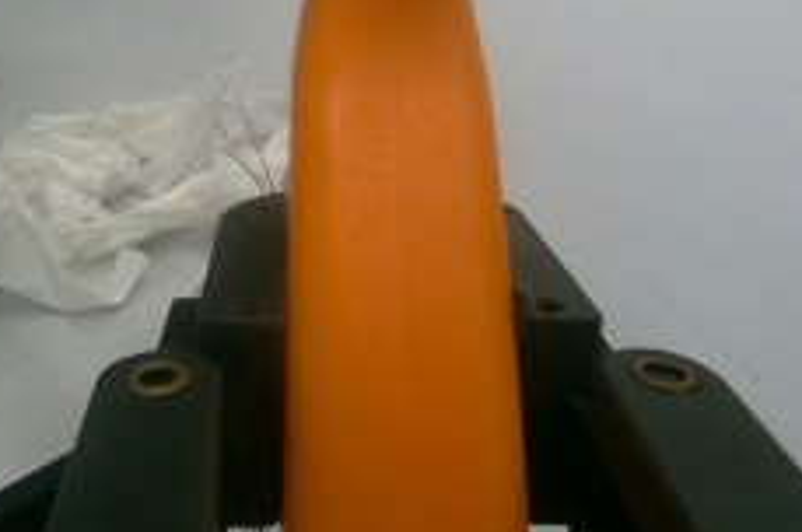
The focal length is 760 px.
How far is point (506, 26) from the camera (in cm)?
34.4
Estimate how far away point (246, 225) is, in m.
0.098
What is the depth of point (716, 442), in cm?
6.3
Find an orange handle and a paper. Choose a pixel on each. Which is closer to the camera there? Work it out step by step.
Orange handle: pixel (404, 498), depth ≈ 6.8 cm
Paper: pixel (26, 218), depth ≈ 23.5 cm
Comparison: 6.8 < 23.5
Closer to the camera: orange handle
